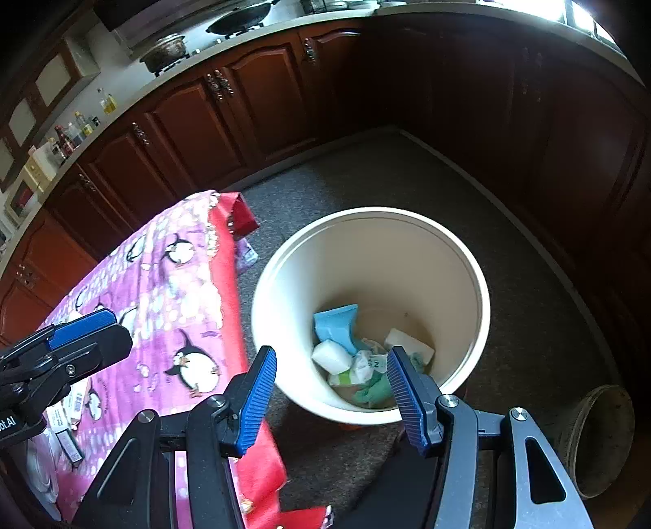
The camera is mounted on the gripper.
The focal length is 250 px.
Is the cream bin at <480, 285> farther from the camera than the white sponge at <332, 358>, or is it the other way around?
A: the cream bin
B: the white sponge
B
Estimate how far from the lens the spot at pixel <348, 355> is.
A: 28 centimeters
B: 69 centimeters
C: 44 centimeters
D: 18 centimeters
C
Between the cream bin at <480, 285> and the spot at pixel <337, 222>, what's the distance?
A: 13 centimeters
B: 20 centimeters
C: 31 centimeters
B
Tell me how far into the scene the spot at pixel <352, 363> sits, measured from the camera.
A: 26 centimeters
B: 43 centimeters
B
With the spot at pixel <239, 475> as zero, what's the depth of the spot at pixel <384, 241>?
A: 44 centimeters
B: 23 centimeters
B
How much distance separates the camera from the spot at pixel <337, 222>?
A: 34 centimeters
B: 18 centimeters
A
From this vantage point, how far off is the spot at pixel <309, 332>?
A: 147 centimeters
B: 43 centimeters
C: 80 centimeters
B
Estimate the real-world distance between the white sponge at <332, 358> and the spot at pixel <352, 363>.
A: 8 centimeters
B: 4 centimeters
B
